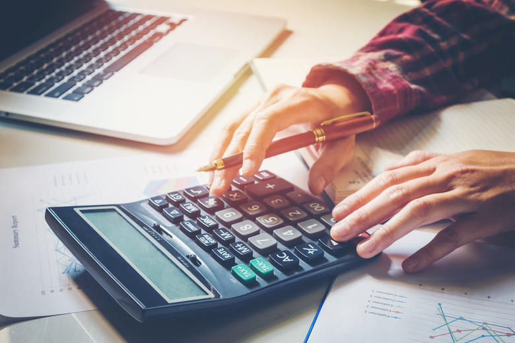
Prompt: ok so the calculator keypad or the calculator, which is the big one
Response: The calculator comes out bigger.

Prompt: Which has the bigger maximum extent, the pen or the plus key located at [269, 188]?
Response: That would be the pen.

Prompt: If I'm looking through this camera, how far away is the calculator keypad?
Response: 44.1 centimetres.

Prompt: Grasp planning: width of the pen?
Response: About 1.0 centimetres.

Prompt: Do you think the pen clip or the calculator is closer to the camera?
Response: The calculator, by the look of it.

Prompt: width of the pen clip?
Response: Best guess: 0.4 centimetres.

